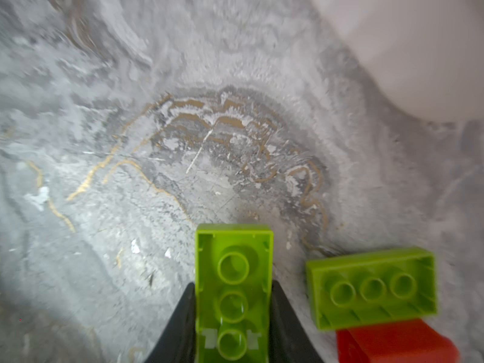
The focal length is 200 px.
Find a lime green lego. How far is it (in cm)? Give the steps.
Location: (374, 288)
Edge pixels: (309, 297), (435, 279)
Size in the image = √((435 - 309)² + (297 - 279)²) = 127 px
Real size ≈ 6.5 cm
Depth = focal length × real size / size in the image = 200 × 6.5 / 127 = 10.2 cm
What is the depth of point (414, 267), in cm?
10.8
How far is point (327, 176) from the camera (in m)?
0.12
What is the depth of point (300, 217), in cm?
11.7
